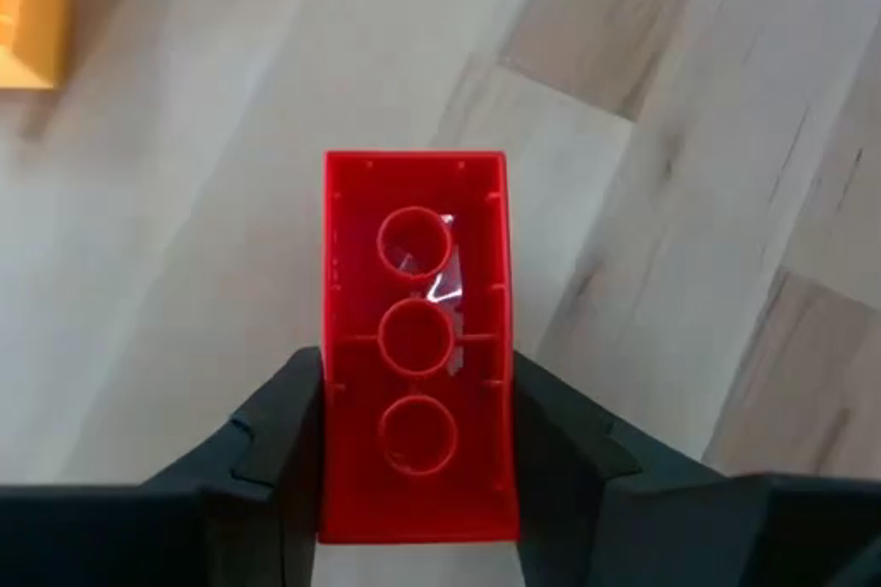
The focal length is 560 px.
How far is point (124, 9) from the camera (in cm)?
14.5
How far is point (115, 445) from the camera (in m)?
0.130
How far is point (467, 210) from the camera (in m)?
0.097
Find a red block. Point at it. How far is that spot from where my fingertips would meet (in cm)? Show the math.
Where the fingertips would meet: at (411, 380), depth ≈ 11.0 cm
Red block: at (418, 275), depth ≈ 9.2 cm
Ahead = object depth − fingertip depth = 9.2 − 11.0 = -1.8 cm
Right of the fingertips ≈ -0.1 cm
Down from the fingertips ≈ -2.0 cm
Straight-line distance = √(ahead² + right² + down²) = √((-1.8)² + (-0.1)² + (-2.0)²) = 2.7 cm
